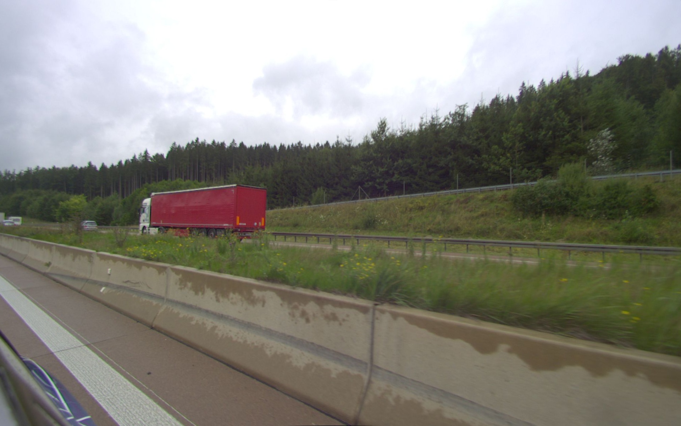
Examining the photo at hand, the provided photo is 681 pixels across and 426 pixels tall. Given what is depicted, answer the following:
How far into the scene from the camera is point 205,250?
7401mm

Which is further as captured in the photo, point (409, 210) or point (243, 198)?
point (409, 210)

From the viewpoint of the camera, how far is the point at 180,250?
298 inches

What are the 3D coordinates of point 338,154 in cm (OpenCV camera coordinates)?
(46, -771, 4907)

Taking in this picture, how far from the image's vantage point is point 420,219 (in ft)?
96.5

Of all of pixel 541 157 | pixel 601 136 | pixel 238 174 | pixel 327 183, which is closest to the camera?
pixel 601 136

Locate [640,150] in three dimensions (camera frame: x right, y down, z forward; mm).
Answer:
(29102, -5702, 33804)

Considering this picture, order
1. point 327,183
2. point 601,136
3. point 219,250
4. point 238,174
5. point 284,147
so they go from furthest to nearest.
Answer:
point 238,174, point 284,147, point 327,183, point 601,136, point 219,250

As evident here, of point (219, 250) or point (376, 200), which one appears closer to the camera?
point (219, 250)

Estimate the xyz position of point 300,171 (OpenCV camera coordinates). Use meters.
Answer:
(-5.29, -6.03, 54.80)

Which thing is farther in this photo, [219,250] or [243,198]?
[243,198]

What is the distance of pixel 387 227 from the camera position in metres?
30.3

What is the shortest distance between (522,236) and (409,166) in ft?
65.0

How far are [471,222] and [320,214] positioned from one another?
16.7 metres

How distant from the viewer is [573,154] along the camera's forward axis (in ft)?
105

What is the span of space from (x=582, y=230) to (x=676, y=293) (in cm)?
2262

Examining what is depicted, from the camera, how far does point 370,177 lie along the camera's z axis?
44853 millimetres

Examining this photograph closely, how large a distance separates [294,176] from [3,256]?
4117 centimetres

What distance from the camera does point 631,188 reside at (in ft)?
70.4

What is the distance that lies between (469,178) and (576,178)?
1476 centimetres

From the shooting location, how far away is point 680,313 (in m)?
1.79

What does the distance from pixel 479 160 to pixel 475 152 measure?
1.96m

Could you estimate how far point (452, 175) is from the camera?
3925cm
